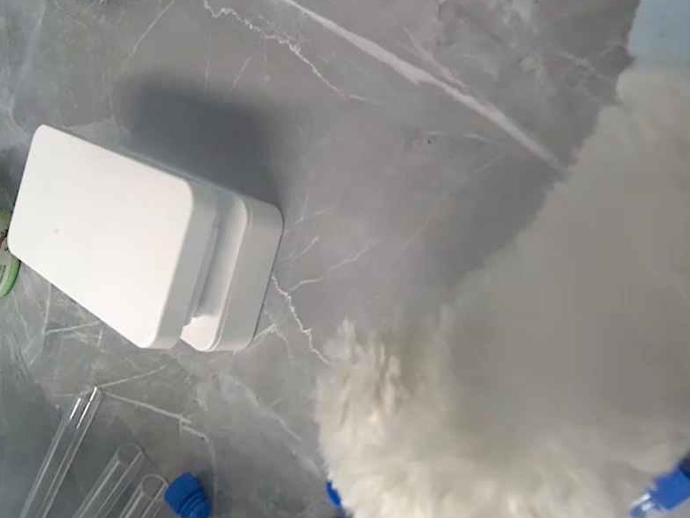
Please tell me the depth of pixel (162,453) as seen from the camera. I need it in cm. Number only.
30.4
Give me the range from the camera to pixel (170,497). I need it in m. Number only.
0.278
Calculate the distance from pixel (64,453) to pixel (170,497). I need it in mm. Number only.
124
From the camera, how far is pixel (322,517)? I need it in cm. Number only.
23.9
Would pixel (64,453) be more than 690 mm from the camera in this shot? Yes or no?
no
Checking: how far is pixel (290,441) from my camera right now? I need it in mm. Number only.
254
